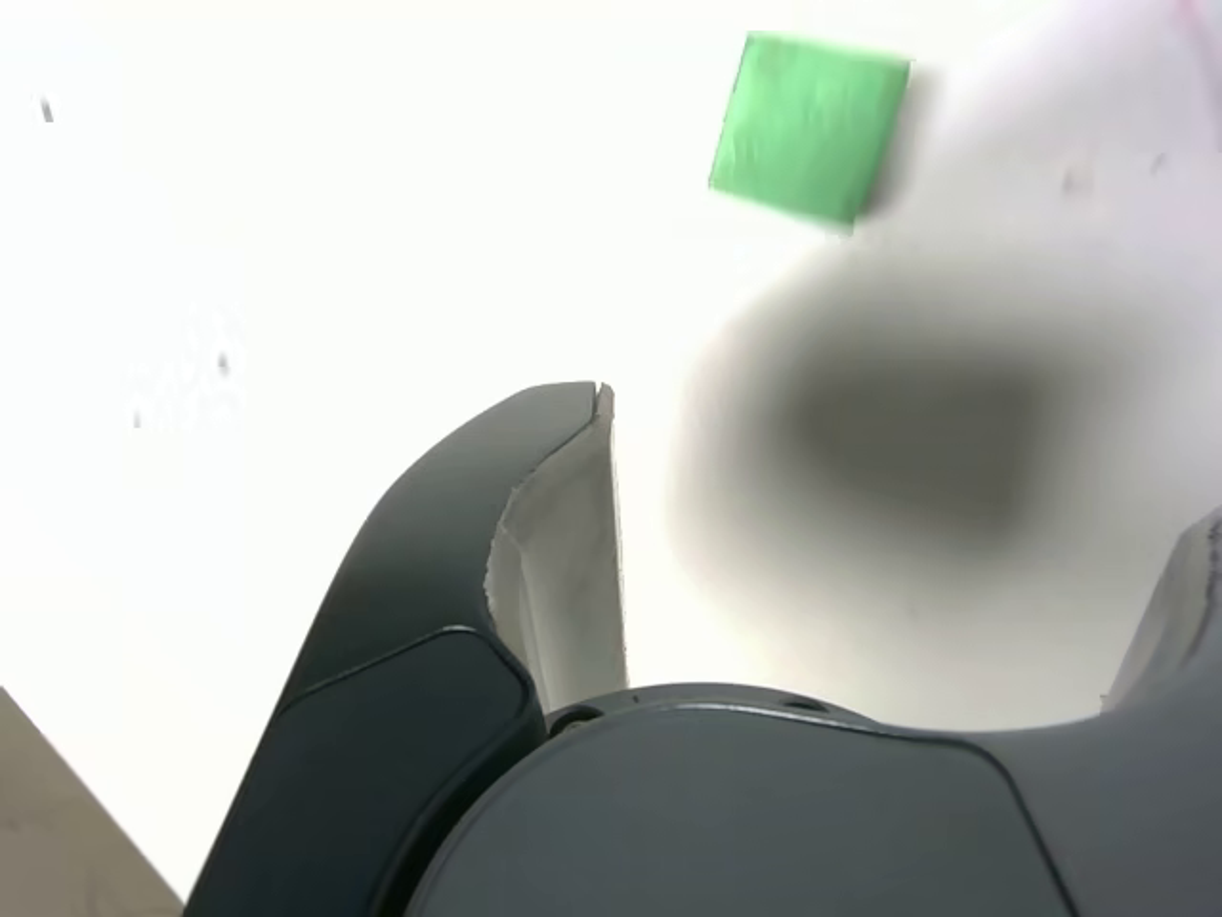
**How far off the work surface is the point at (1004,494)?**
approximately 0 millimetres

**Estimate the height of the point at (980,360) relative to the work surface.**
approximately 0 millimetres

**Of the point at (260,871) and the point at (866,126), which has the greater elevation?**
the point at (260,871)

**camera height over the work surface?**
approximately 246 millimetres

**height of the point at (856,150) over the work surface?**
approximately 39 millimetres

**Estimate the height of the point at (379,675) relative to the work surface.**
approximately 195 millimetres

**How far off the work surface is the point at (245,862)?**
approximately 212 millimetres

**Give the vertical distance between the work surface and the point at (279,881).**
approximately 213 millimetres

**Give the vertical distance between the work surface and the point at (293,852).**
approximately 210 millimetres

